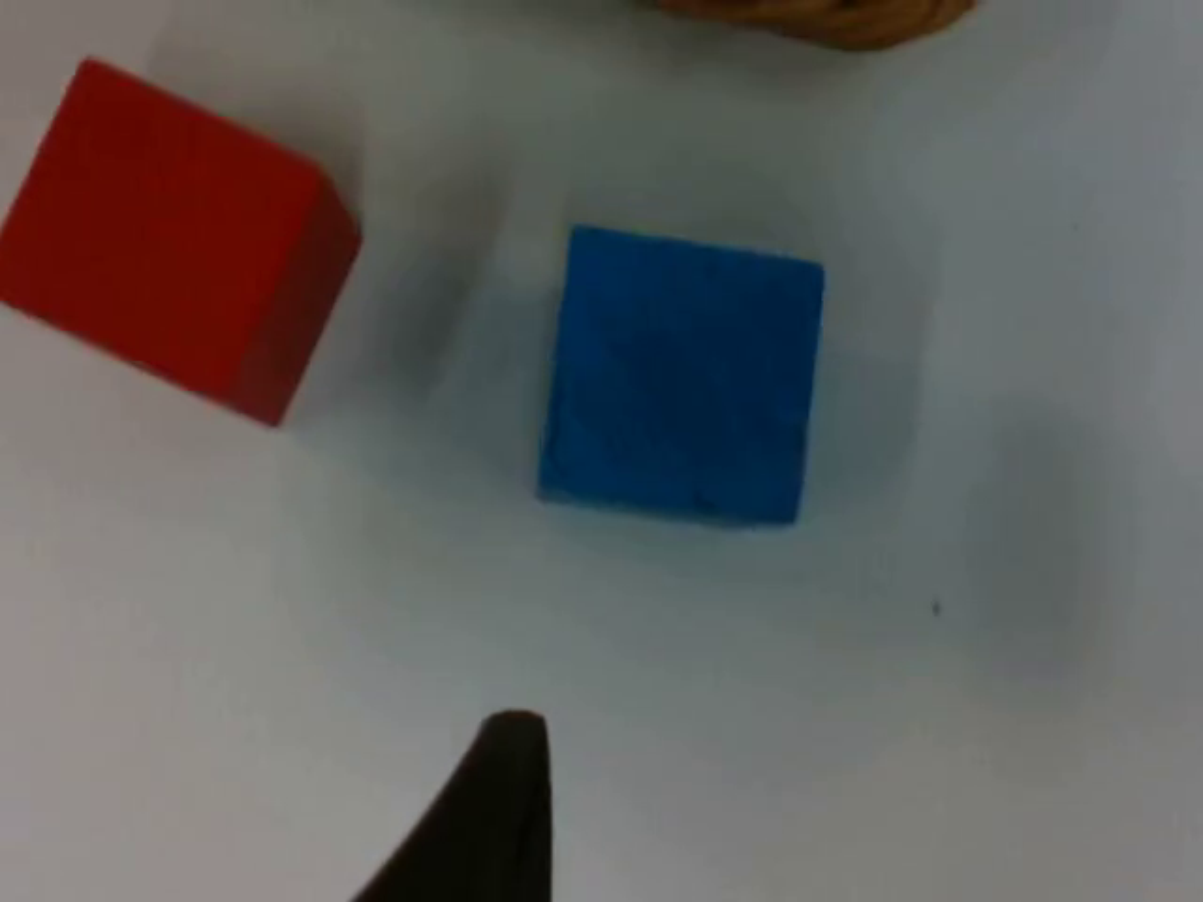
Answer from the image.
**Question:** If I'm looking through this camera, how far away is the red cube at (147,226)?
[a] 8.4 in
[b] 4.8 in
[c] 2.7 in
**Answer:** [a] 8.4 in

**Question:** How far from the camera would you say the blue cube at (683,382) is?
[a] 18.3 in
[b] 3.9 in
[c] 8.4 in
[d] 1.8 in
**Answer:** [c] 8.4 in

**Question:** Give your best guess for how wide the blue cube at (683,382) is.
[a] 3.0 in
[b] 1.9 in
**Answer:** [b] 1.9 in

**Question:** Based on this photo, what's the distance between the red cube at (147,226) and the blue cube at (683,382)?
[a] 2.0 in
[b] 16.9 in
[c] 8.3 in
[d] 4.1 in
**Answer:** [d] 4.1 in

